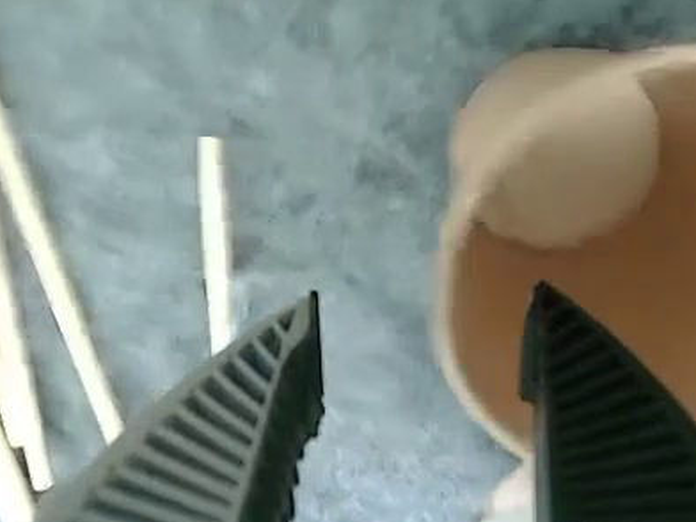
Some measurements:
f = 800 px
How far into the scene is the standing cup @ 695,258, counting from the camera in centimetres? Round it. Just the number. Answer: 18
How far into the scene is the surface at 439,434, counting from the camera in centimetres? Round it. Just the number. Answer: 24
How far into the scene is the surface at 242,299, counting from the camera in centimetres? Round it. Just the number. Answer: 23
